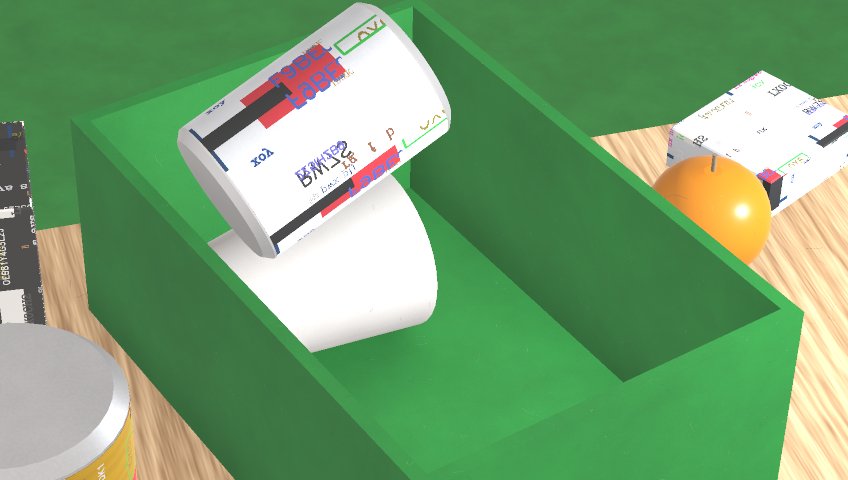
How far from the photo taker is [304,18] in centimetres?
286.8

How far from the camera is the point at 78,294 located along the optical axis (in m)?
1.17

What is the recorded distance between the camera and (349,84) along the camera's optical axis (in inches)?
40.42

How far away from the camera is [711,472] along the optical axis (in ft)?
3.32

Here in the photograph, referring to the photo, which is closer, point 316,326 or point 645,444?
point 645,444

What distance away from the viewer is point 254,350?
0.99 m

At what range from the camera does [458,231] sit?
1.21 meters

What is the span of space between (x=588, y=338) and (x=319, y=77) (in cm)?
20.8

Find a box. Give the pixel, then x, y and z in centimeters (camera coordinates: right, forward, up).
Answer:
(768, 136), at (18.8, 124.4, 5.7)

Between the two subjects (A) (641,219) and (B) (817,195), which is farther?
(B) (817,195)

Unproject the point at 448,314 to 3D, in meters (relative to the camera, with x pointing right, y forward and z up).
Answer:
(0.012, 1.159, -0.038)

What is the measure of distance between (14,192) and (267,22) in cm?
191.2

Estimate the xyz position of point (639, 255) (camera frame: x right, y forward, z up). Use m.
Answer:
(0.101, 1.068, -0.007)

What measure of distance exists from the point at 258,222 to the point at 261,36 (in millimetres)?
1836

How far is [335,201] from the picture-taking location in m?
1.04

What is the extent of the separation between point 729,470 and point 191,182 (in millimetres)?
313

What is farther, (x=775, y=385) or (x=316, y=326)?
(x=316, y=326)

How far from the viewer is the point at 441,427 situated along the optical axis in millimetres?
1094
